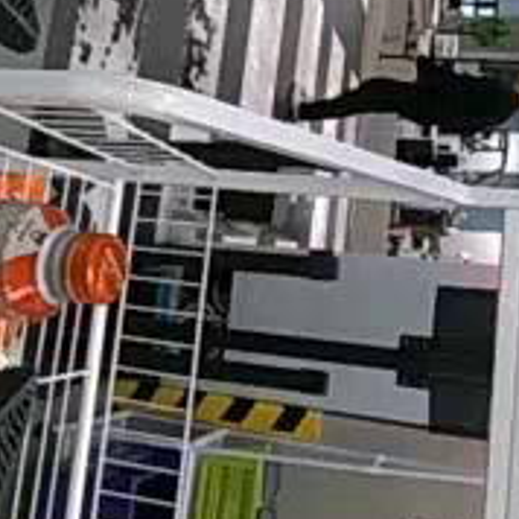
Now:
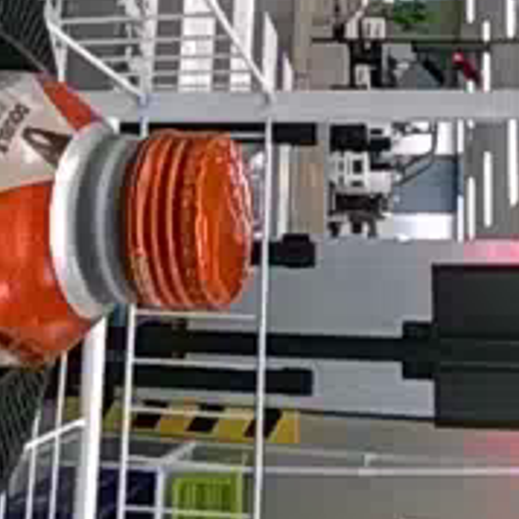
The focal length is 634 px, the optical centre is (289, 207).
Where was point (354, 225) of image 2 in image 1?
[415, 240]
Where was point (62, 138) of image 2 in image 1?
[44, 234]
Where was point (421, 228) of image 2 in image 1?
[483, 247]
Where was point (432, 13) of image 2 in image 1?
[512, 29]
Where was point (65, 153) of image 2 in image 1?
[45, 240]
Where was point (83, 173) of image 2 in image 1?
[50, 248]
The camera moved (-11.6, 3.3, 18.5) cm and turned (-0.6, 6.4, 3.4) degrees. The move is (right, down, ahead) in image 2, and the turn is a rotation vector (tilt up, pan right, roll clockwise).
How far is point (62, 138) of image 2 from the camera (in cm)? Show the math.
Same point in image 1: (44, 234)
Lens distortion: small
With the camera's turn undone = (44, 234) rotated by (0.6, -6.4, -3.4) degrees = (-39, 246)
Disparity in y = 246 − 138 = 108 px
Pixels from centre = 246 − 207 = 39 px
Depth = (focal length × move down − pixels from centre × move ahead) / disparity = (634 × 3.3 − 39 × 18.5) / 108 = (2092.2 − 721.5) / 108 = 1370.7 / 108 = 12.7 cm
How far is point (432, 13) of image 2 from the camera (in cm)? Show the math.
Same point in image 1: (512, 29)
Lens distortion: small
With the camera's turn undone = (512, 29) rotated by (0.6, -6.4, -3.4) degrees = (425, 17)
Disparity in x = 425 − 432 = -7 px, too small to triangulate
Depth by eye ≈ 939.9 cm
